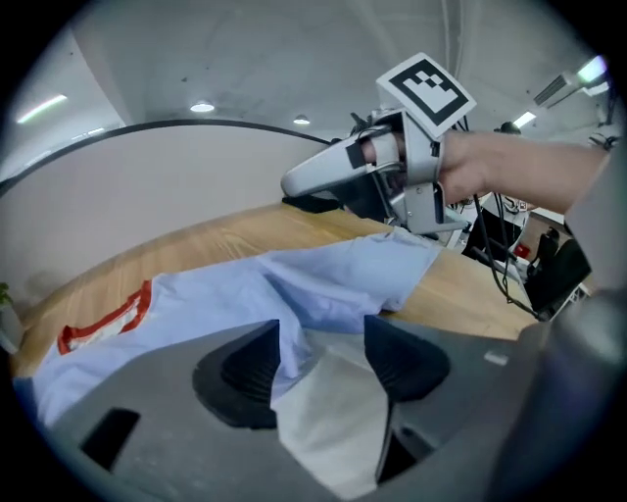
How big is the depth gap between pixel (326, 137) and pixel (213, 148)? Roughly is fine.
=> 452 cm.
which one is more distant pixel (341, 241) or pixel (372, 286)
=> Pixel (341, 241).
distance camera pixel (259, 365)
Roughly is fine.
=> 6 cm.
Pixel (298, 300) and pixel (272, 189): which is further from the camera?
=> Pixel (272, 189).
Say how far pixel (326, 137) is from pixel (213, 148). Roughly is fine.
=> 598 cm.
